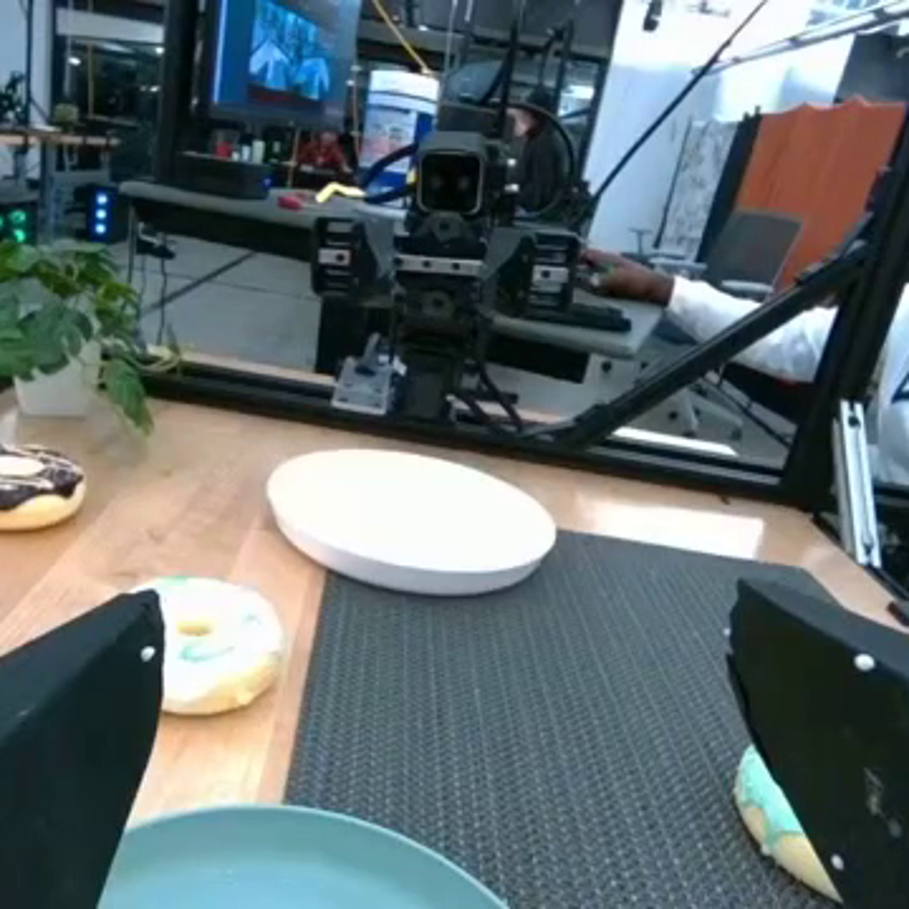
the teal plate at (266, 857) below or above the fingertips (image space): Below.
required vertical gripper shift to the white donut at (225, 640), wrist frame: 151 mm down.
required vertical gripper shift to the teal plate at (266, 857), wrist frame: 168 mm down.
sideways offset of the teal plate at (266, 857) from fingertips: 45 mm left.
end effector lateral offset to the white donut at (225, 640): 76 mm left.
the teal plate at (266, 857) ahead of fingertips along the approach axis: 121 mm.
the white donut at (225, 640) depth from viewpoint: 379 mm.
